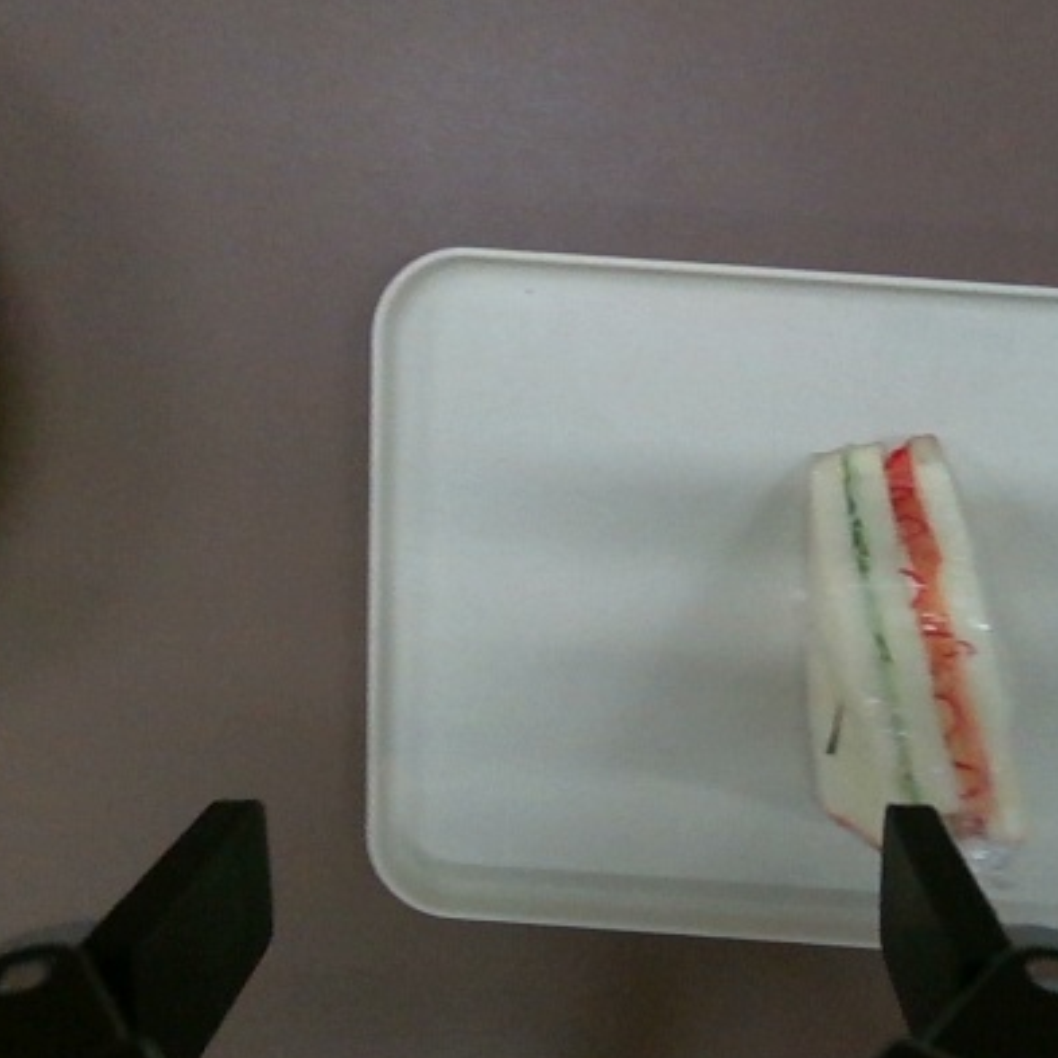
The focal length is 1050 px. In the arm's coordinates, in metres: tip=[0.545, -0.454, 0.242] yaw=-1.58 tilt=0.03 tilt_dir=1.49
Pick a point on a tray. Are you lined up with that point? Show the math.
Tray: at (577, 523)
Where the gripper would land: (644, 517)
Error right in the image ~ -0.025 m
Error up in the image ~ -0.002 m
Image right, in the arm's axes = (cos(yaw), sin(yaw)) = (cos(-1.58), sin(-1.58)) = (-0.009, -1.000)
Image up, in the arm's axes = (-sin(yaw), cos(yaw)) = (1.000, -0.009)
Move = error right * image right + error up * image up = -0.025 * (-0.009, -1.000) + (-0.002) * (1.000, -0.009) = (-0.002, 0.025) m
New position = tip + move = (0.545, -0.454) + (-0.002, 0.025) = (0.543, -0.429) m
Length of the move = sqrt((-0.002)**2 + 0.025**2) = 0.025 m
Lined up (within 0.02 m)? 0.025 >= 0.02, so no
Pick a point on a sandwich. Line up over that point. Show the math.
Sandwich: at (911, 644)
Where the gripper would land: (644, 517)
Error right in the image ~ 0.089 m
Error up in the image ~ -0.030 m
Image right, in the arm's axes = (cos(yaw), sin(yaw)) = (cos(-1.58), sin(-1.58)) = (-0.009, -1.000)
Image up, in the arm's axes = (-sin(yaw), cos(yaw)) = (1.000, -0.009)
Move = error right * image right + error up * image up = 0.089 * (-0.009, -1.000) + (-0.030) * (1.000, -0.009) = (-0.031, -0.089) m
New position = tip + move = (0.545, -0.454) + (-0.031, -0.089) = (0.514, -0.543) m
Length of the move = sqrt((-0.031)**2 + (-0.089)**2) = 0.094 m
Lined up before the move (within 0.02 m)? 0.094 >= 0.02, so no
